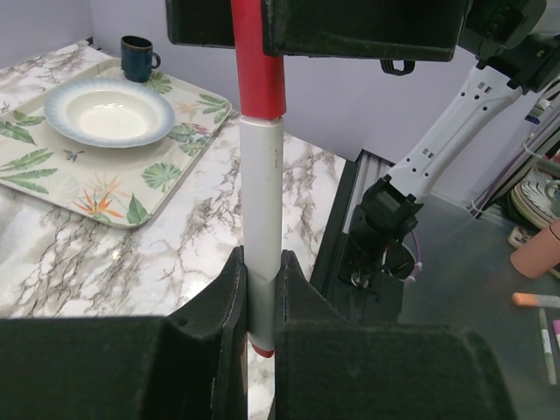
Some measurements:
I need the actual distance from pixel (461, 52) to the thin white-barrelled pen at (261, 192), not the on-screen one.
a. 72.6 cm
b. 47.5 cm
a

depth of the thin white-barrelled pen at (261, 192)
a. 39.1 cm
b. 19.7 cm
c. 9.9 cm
c

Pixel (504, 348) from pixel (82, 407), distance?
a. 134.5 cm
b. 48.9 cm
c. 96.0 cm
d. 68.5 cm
d

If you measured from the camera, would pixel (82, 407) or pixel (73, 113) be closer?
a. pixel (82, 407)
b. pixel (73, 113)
a

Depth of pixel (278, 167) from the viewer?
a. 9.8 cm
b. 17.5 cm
a

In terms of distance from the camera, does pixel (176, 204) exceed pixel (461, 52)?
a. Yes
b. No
b

